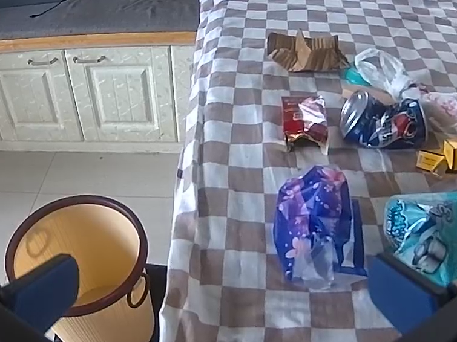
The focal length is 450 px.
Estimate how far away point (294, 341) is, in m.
0.330
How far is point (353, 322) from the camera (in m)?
0.342
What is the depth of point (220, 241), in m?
0.408
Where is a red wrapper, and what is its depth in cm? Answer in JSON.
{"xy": [303, 113], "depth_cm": 52.3}
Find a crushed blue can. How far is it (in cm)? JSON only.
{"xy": [370, 124], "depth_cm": 50.0}
